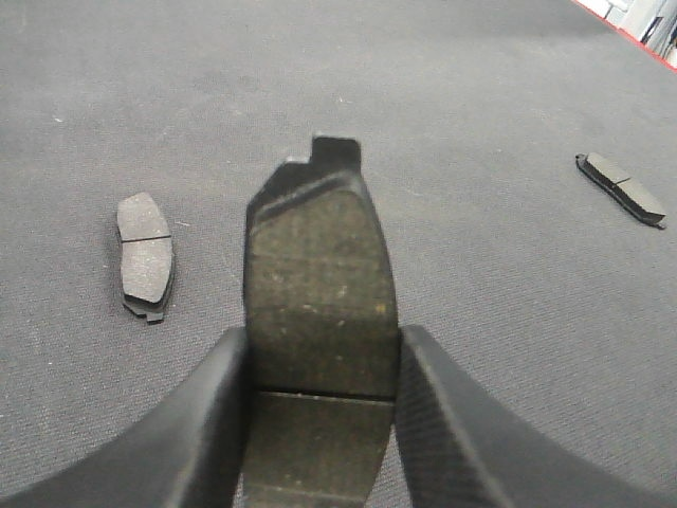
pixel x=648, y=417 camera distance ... 0.372 m
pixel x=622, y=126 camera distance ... 0.664 m
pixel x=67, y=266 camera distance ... 0.356 m
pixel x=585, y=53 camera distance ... 0.813 m
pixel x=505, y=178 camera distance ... 0.532 m
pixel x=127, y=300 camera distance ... 0.341 m
